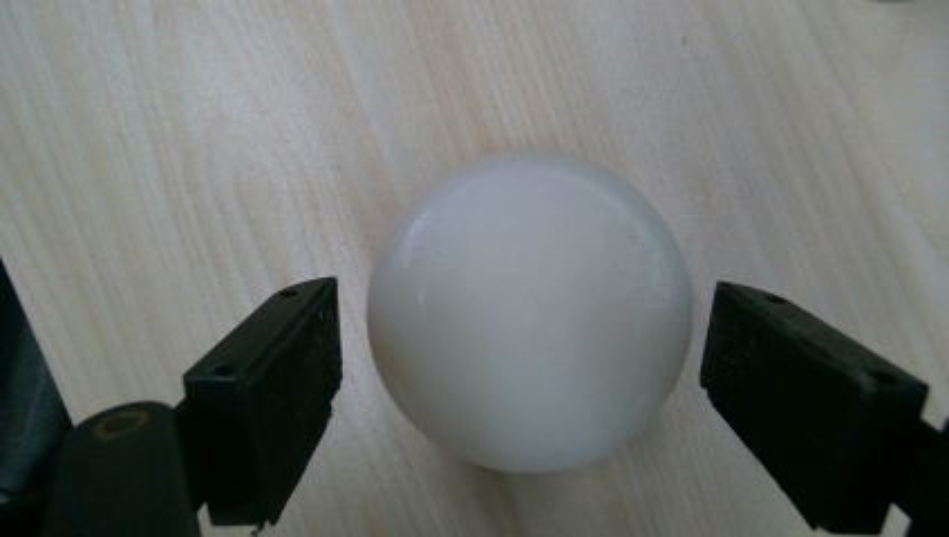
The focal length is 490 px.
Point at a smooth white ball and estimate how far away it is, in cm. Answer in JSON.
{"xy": [529, 309], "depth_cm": 9.2}
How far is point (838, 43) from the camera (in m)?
0.122
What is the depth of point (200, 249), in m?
0.130
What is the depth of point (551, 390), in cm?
9.2
